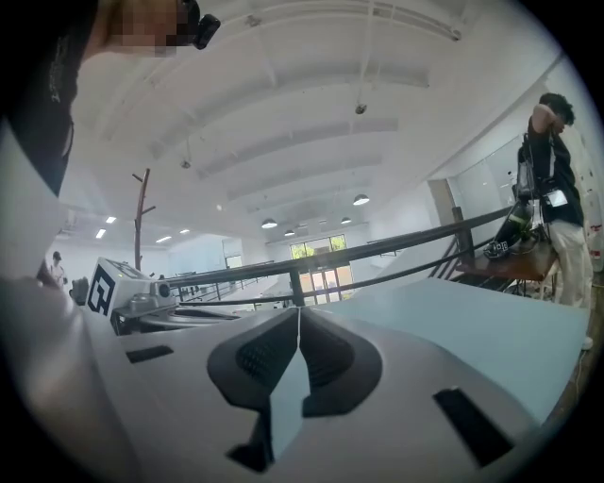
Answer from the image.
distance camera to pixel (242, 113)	6.8 feet.
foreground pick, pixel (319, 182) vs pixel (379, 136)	Pixel (379, 136).
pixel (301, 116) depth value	8.1 feet.
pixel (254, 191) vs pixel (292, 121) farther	Pixel (254, 191).
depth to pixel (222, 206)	15.3 feet.
